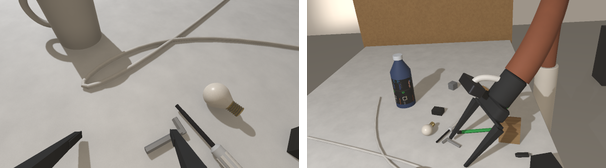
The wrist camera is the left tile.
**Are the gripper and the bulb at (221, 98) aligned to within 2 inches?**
nope

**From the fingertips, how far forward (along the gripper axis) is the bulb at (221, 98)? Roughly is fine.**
2 centimetres

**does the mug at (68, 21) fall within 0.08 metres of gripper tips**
nope

